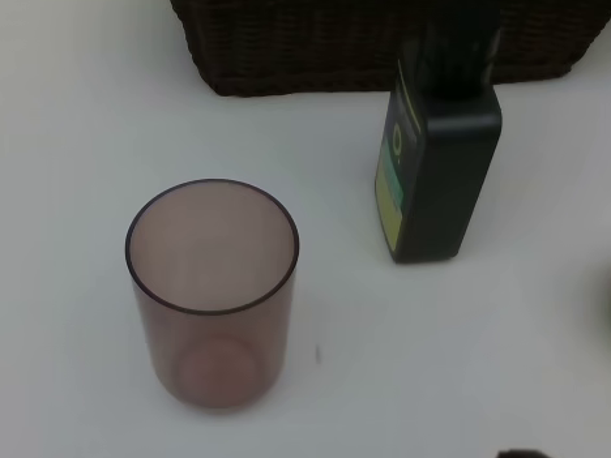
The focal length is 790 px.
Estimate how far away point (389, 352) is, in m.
0.41
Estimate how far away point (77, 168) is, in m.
0.48
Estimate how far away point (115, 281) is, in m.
0.43
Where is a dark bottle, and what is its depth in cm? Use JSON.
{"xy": [444, 123], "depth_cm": 35.7}
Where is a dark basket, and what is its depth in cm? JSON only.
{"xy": [269, 31], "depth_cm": 47.3}
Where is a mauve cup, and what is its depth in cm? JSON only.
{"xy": [212, 244], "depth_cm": 36.2}
